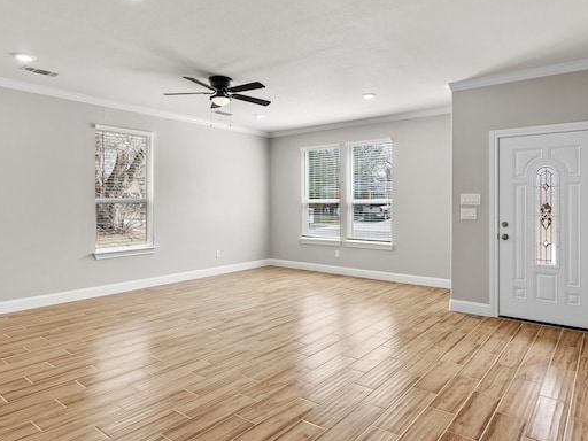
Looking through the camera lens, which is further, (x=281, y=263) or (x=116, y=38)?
(x=281, y=263)

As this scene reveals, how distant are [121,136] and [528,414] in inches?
231

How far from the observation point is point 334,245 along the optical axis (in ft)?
24.7

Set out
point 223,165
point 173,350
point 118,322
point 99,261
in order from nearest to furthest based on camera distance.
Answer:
point 173,350 → point 118,322 → point 99,261 → point 223,165

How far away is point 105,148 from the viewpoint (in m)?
5.89

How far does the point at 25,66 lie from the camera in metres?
4.38

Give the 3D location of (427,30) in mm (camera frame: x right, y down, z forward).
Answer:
(1130, -1605, 3351)

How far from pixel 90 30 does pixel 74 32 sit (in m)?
0.17

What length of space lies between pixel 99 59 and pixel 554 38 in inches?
170

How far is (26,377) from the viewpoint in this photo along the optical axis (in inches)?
126

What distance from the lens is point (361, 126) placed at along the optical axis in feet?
23.1

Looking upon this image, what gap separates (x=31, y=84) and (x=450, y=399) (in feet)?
18.4

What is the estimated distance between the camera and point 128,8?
9.89 ft

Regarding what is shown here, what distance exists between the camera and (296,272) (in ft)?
25.2

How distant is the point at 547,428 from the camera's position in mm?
2378

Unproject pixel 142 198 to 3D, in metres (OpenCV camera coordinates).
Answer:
(-2.32, -0.35, 6.36)

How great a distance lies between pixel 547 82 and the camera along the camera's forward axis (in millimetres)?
4231

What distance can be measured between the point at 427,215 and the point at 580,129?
2.59 metres

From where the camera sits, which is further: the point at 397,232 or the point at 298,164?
the point at 298,164

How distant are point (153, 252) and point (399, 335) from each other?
4.08 m

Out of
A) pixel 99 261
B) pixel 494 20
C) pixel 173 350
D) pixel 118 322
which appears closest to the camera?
pixel 494 20

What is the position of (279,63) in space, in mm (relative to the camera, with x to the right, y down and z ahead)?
(-148, -1643, 4218)
